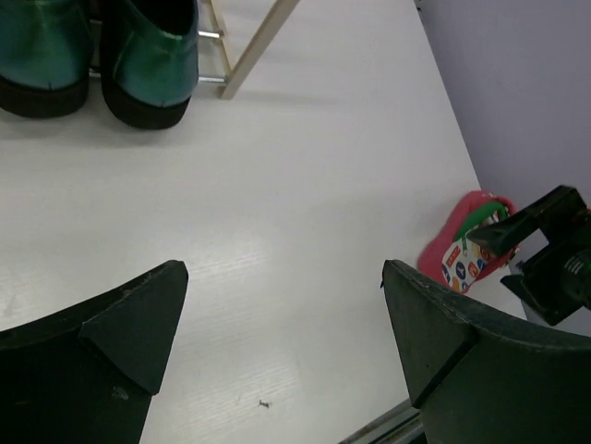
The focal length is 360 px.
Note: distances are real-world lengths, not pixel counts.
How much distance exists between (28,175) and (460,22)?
78.3 cm

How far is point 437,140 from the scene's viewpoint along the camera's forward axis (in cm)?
64.1

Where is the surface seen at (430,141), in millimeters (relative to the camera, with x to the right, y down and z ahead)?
(232, -150, 630)

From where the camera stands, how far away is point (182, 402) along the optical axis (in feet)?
1.039

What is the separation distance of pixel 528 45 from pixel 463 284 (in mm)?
447

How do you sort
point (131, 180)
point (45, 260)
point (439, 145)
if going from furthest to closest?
point (439, 145)
point (131, 180)
point (45, 260)

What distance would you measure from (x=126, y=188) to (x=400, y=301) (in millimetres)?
297

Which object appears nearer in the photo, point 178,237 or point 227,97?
point 178,237

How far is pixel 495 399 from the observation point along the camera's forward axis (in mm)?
67

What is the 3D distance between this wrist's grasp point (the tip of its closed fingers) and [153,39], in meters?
0.206

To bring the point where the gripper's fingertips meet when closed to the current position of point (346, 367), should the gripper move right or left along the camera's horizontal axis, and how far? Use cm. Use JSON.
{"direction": "right", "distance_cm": 6.2}

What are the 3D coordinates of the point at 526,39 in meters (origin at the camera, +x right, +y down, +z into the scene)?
(0.400, -0.328, 0.625)

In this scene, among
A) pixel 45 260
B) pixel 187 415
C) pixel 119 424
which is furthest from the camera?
pixel 187 415

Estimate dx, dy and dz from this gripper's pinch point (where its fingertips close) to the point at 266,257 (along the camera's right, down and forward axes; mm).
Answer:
(-29, 17, 250)

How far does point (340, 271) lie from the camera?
44.9 cm

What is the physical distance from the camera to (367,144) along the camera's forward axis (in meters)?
0.538

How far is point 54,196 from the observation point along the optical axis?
30.6 centimetres

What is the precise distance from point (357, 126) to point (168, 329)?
0.468m

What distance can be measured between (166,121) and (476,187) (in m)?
0.566

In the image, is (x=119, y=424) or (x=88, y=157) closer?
(x=119, y=424)

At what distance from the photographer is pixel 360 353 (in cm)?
43.2

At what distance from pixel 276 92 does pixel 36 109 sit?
0.274 meters

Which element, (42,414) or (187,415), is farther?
(187,415)

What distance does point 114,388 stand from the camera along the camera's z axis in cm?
9.3

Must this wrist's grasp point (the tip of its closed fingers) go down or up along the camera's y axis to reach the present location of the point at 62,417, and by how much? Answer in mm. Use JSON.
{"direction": "down", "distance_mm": 23}

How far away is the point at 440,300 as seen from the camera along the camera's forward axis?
0.097 m

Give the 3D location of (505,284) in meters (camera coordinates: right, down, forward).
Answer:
(0.274, 0.075, 0.474)
